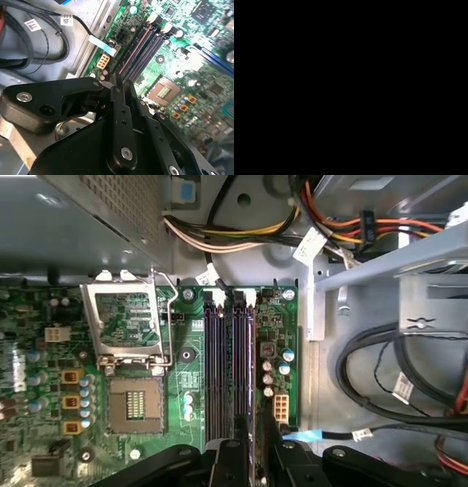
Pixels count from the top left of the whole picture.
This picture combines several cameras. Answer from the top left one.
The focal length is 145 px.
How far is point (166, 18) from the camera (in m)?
0.174
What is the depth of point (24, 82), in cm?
17.1
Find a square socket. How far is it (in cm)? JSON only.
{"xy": [164, 91], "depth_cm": 22.3}
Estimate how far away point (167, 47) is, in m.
0.191
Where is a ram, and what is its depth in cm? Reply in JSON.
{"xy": [131, 56], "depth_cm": 16.4}
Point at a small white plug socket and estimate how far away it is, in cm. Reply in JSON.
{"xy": [103, 61], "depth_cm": 18.7}
